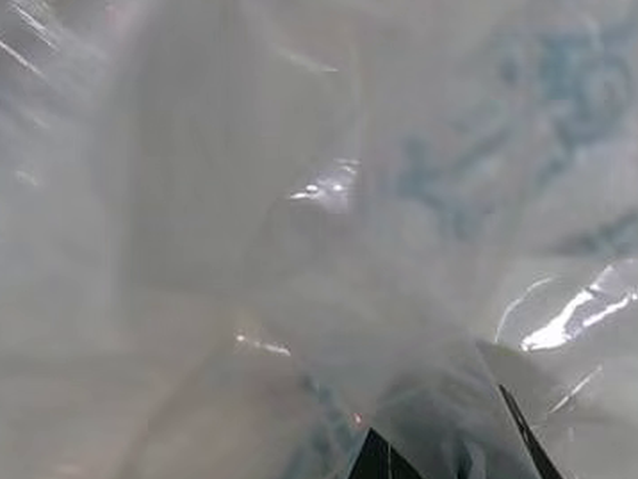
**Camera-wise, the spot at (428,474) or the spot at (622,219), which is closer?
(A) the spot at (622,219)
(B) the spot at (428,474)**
(B) the spot at (428,474)

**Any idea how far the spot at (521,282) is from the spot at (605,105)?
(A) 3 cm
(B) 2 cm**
(A) 3 cm

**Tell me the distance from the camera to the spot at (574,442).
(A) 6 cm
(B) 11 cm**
(B) 11 cm

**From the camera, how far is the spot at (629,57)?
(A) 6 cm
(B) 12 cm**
(B) 12 cm

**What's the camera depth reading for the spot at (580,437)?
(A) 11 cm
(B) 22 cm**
(A) 11 cm

